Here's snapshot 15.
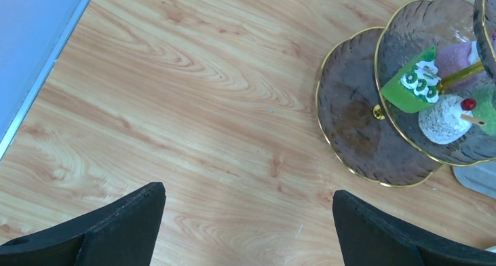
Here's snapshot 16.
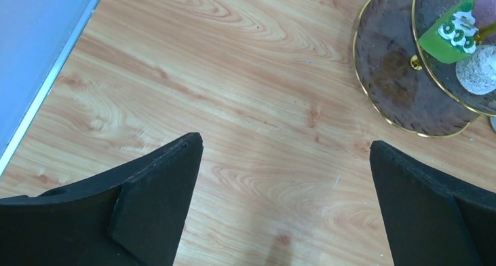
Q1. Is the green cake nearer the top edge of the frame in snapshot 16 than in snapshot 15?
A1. yes

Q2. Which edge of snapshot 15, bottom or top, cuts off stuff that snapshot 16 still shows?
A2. bottom

